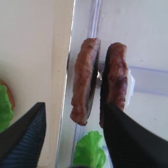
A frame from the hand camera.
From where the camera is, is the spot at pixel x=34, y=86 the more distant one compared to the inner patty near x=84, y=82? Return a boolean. True
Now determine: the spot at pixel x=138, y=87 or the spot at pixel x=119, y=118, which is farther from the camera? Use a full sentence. Between the spot at pixel x=138, y=87 and the spot at pixel x=119, y=118, the object deeper in the scene is the spot at pixel x=138, y=87.
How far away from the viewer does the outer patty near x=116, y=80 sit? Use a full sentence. The camera is separated from the outer patty near x=116, y=80 by 14 centimeters.
